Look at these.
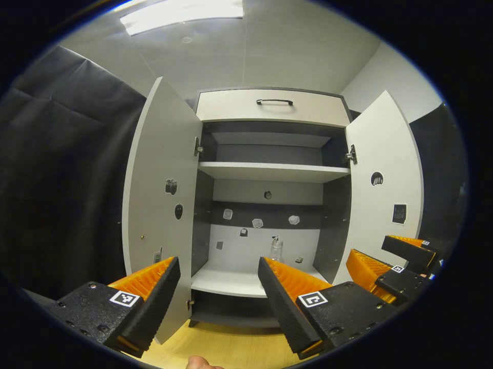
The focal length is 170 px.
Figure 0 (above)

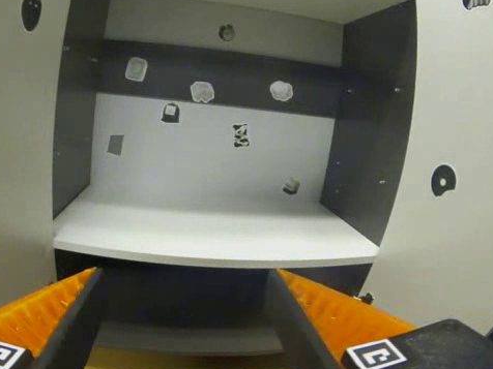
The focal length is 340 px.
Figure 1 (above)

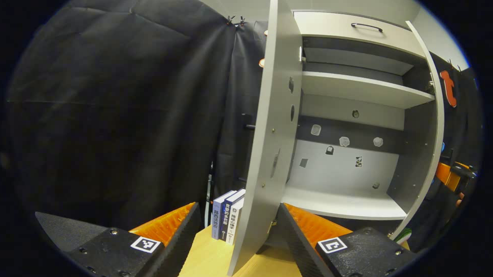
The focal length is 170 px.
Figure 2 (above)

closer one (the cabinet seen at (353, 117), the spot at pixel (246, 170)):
The cabinet seen at (353, 117)
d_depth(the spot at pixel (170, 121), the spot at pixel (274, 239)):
0.14 m
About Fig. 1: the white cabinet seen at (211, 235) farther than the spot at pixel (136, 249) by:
0.08 m
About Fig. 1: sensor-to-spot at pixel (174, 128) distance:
0.60 m
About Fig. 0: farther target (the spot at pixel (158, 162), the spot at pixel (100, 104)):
The spot at pixel (100, 104)
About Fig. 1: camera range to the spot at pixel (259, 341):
0.47 m
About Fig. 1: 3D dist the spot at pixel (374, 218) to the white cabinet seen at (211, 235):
0.25 m
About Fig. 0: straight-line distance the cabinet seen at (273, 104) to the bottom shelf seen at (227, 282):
0.68 m
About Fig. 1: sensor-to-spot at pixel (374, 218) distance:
0.49 m
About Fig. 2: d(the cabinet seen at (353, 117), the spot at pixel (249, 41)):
0.80 m
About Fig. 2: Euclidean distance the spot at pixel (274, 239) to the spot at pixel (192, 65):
0.87 m
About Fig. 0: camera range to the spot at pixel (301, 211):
0.66 m
